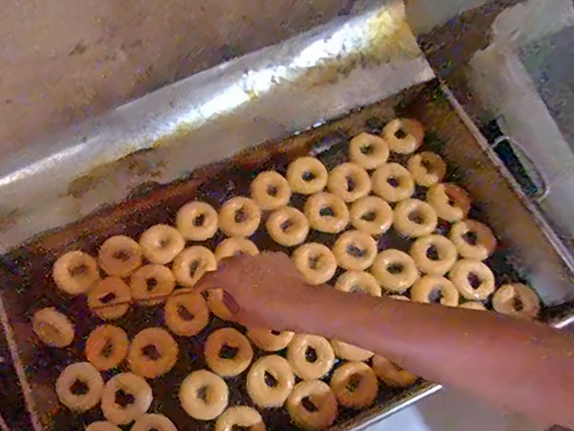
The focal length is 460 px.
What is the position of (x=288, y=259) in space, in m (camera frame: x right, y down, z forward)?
(0.001, 0.080, 0.844)

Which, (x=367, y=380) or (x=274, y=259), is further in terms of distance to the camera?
(x=274, y=259)

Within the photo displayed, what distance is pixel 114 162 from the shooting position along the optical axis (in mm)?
755

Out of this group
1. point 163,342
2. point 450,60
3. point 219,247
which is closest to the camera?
point 163,342

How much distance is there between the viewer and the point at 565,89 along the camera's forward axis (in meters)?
0.86

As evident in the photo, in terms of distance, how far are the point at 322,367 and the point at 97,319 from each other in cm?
38.8

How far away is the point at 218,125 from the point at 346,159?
259 mm

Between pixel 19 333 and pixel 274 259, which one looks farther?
pixel 274 259

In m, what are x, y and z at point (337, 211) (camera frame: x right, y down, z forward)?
(0.090, -0.006, 0.882)

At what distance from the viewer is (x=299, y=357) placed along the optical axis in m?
0.76

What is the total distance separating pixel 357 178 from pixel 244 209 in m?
0.23

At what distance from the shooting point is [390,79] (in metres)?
0.92

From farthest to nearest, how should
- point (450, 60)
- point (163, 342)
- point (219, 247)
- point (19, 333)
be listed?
point (450, 60), point (219, 247), point (163, 342), point (19, 333)

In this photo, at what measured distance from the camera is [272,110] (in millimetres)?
858

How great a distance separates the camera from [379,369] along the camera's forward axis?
29.78 inches

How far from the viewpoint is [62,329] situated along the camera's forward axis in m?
0.70

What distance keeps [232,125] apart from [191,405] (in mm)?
486

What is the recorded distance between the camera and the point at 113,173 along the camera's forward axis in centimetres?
75.9

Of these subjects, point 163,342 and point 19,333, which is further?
point 163,342

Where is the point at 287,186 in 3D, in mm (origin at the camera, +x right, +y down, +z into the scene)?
(-3, -53, 884)

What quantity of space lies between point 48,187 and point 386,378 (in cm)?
63.1

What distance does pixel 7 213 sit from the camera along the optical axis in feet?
2.25

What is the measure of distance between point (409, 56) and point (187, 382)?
2.303 feet
